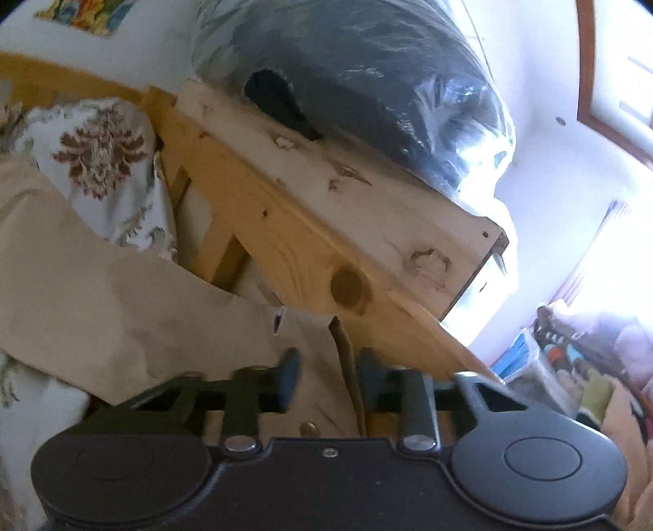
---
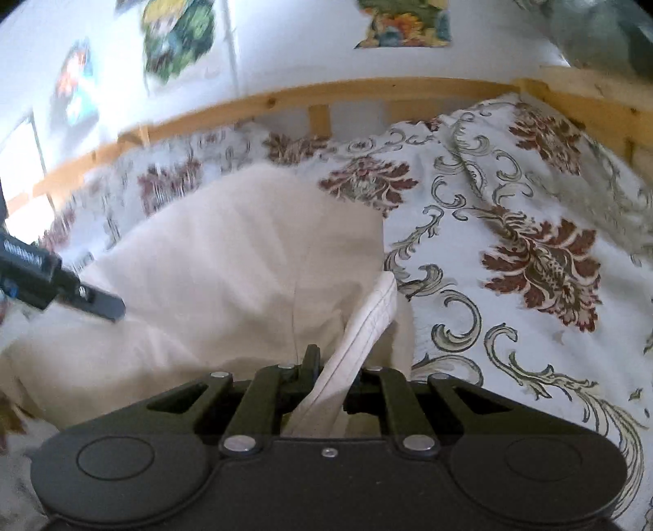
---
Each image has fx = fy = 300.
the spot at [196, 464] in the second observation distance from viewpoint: 46 millimeters.
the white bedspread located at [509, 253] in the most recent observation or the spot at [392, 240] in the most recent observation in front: The white bedspread located at [509, 253] in the most recent observation.
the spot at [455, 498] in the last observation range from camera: 40 millimeters.
